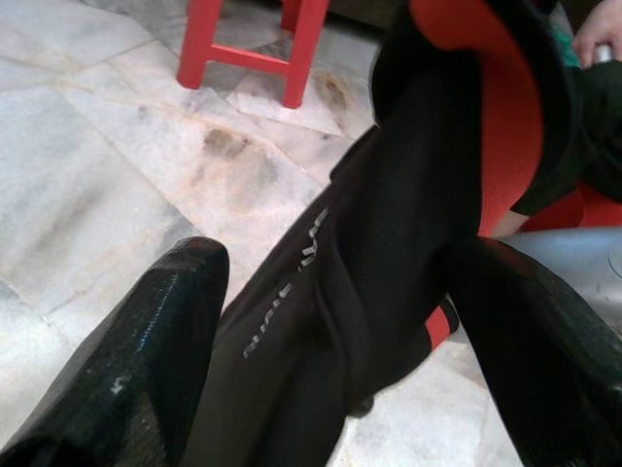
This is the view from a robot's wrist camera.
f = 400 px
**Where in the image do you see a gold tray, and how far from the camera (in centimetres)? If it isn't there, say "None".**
None

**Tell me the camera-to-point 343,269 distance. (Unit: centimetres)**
~10.0cm

